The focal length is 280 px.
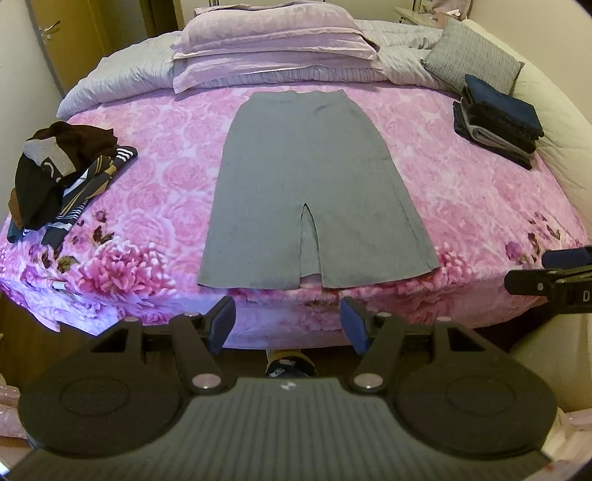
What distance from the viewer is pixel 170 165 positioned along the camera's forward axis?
0.662 m

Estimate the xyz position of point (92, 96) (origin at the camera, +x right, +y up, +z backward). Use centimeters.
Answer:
(-83.2, 60.3, -82.7)

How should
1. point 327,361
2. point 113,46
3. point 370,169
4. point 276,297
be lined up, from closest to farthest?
point 276,297
point 370,169
point 327,361
point 113,46

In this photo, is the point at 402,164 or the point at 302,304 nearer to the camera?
the point at 302,304

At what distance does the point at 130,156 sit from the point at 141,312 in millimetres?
434

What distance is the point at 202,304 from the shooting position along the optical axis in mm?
495

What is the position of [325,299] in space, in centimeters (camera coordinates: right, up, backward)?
(6.6, -11.3, -49.2)

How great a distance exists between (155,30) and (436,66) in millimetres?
2897

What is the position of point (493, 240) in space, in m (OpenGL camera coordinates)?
(0.491, -0.005, -0.528)

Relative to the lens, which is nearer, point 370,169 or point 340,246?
point 340,246

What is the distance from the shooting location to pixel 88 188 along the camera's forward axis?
0.570 metres

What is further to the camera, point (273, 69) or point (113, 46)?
point (113, 46)

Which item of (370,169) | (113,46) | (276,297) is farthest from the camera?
(113,46)

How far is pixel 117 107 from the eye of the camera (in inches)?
34.69

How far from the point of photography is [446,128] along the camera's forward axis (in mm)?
764

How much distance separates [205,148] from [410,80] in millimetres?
826

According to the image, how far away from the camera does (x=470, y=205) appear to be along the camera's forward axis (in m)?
0.586

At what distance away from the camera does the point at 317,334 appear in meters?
0.630

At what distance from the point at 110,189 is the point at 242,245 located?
428 millimetres

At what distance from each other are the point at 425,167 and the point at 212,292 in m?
0.607

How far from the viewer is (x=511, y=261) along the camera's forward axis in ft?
1.648

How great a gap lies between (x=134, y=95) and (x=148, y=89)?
0.076 metres

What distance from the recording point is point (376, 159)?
2.181 ft
